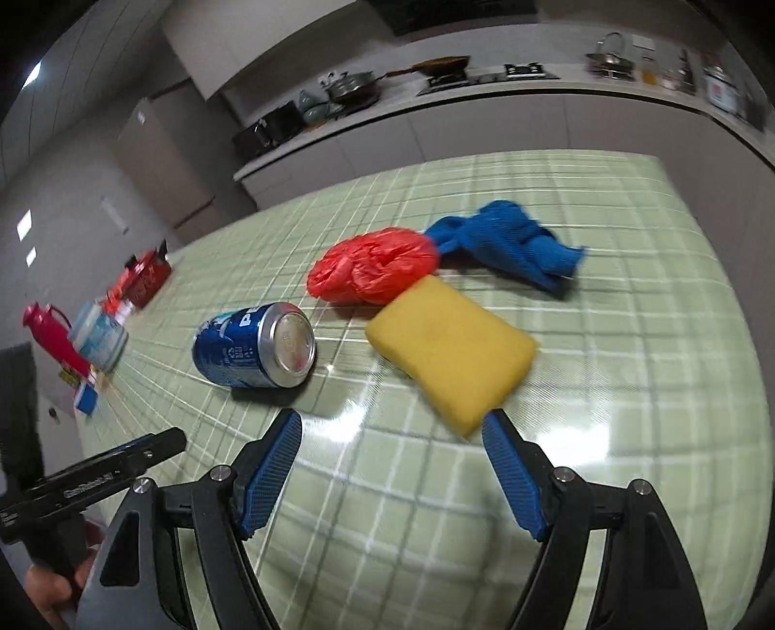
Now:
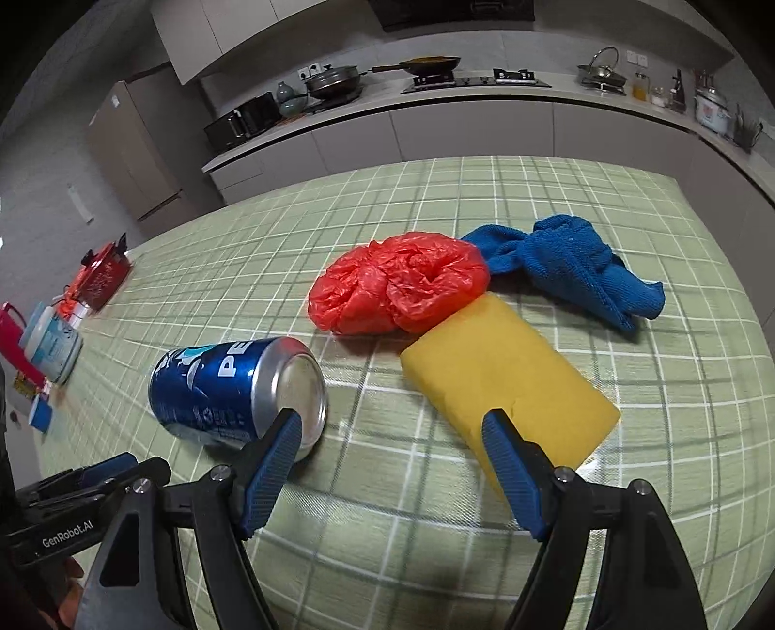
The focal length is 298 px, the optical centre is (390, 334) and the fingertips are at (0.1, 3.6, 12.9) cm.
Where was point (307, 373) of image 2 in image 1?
[299, 326]
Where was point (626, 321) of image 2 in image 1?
[547, 281]
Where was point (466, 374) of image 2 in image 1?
[411, 332]
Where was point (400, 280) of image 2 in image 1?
[361, 265]
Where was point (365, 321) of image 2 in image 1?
[340, 292]
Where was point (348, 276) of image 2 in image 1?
[332, 261]
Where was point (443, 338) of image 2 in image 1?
[394, 307]
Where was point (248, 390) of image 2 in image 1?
[256, 334]
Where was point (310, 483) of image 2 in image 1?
[300, 406]
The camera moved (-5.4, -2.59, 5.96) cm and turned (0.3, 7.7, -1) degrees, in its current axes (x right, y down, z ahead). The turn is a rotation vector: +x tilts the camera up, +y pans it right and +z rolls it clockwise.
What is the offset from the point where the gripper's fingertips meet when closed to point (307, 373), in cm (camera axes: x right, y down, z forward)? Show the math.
In image 1: (299, 326)
Lens distortion: small
With the camera's turn undone = (299, 326) rotated by (-0.3, -7.7, 1) degrees = (253, 325)
Shift in x = 253 − 307 = -54 px
Pixels from centre = 253 − 390 = -137 px
Depth = (focal length × move right − pixels from centre × move ahead) ÷ shift = (298 × (-5.4) − (-137) × 5.96) ÷ (-54) = (-1609.2 − (-816.52)) ÷ (-54) = -792.68 ÷ (-54) = 14.7 cm
Right of the camera = (x − centre x) × depth ÷ focal length = (307 − 390) × 14.7 ÷ 298 = -4.1 cm
Down from the camera = (y − centre y) × depth ÷ focal length = (373 − 334) × 14.7 ÷ 298 = 1.9 cm
Offset = (right, down, depth) − fingertips = (-4.1, 1.9, 14.7) − (0.1, 3.6, 12.9) = (-4.2, -1.7, 1.8) cm
Between the fingers? no
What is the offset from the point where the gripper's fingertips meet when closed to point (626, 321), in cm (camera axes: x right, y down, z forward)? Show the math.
In image 1: (547, 281)
Lens distortion: too large to triangulate
Depth by eye ≈ 13.2 cm
Right of the camera ≈ 13.7 cm
Down from the camera ≈ -0.7 cm
Offset = (right, down, depth) − fingertips = (13.7, -0.7, 13.2) − (0.1, 3.6, 12.9) = (13.6, -4.3, 0.3) cm
Between the fingers? no
